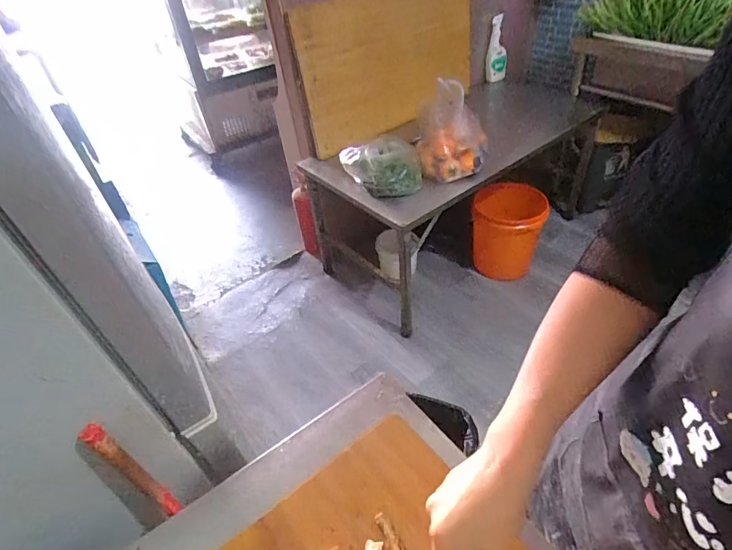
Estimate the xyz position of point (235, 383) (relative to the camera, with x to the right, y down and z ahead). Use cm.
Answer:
(-44.0, 36.7, 148.9)

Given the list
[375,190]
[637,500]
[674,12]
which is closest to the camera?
[637,500]

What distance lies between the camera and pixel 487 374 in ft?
4.86

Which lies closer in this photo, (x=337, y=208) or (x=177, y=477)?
(x=177, y=477)

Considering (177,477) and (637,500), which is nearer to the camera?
(637,500)

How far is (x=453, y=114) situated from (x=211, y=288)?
1.12 meters

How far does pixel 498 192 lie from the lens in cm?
162.5

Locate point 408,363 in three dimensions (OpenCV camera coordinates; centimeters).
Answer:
(14.2, 29.8, 148.4)

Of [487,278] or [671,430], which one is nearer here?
[671,430]

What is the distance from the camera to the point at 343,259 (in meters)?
1.68

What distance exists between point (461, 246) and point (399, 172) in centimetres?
58.6

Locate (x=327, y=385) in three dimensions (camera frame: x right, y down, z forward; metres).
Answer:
(-0.131, 0.377, 1.501)

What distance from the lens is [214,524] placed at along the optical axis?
1.711ft

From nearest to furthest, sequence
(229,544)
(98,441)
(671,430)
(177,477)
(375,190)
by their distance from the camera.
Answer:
(671,430), (229,544), (98,441), (177,477), (375,190)

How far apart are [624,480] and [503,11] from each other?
1557 mm

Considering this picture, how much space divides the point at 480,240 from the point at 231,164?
133.8 centimetres

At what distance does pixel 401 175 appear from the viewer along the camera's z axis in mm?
1278

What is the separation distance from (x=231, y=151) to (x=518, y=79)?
1.40 m

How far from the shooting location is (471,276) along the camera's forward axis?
173.9 centimetres

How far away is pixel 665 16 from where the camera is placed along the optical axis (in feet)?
4.85

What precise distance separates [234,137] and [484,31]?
50.53 inches

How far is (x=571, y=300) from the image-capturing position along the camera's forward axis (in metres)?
0.37

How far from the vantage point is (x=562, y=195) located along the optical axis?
174.7 cm
